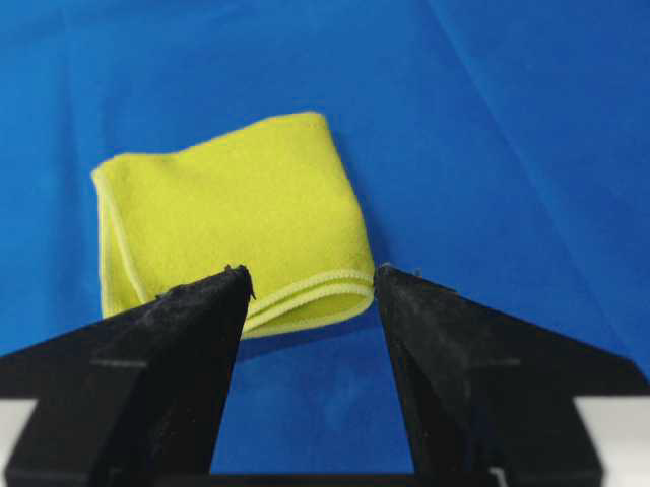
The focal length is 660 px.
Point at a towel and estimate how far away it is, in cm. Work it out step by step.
Location: (258, 197)
Edge pixels: (99, 268), (358, 206)
Size in pixels = √((358 - 99)² + (268 - 206)²) = 266 px
Actual size ≈ 14.9 cm
Depth = focal length × actual size / size in pixels = 660 × 14.9 / 266 = 37.0 cm
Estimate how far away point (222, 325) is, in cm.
12.8
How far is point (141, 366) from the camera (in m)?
0.087
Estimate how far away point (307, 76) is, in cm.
47.9
